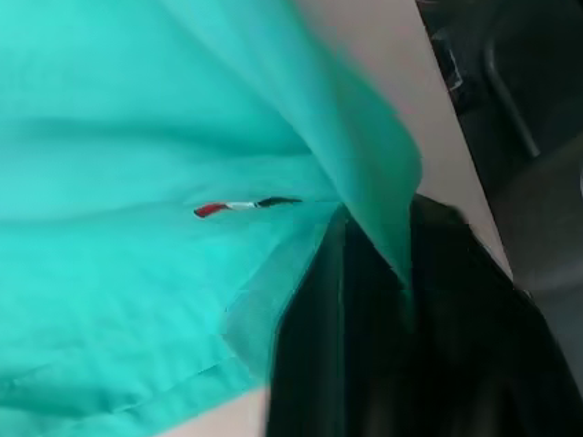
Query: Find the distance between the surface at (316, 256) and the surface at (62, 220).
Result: roughly 11.8 centimetres
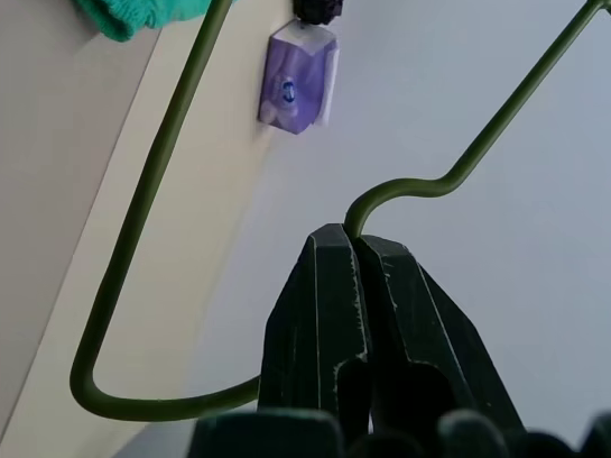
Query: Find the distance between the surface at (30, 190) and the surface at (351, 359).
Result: roughly 26.4 centimetres
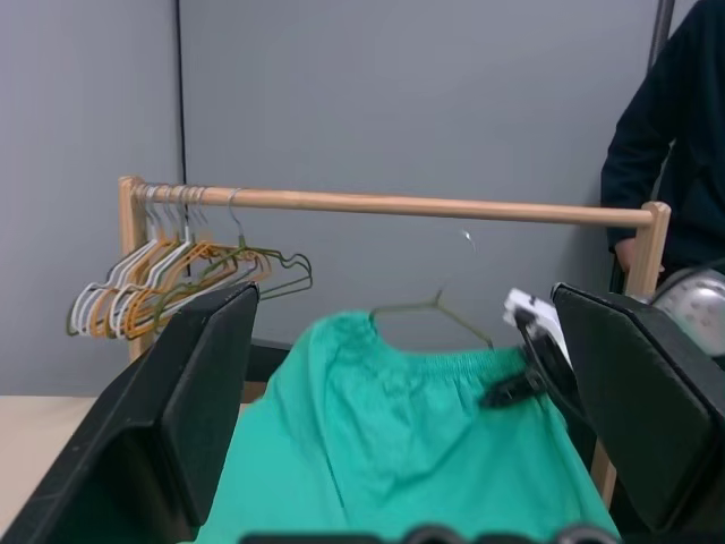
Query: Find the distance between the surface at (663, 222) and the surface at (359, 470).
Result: roughly 48.0 centimetres
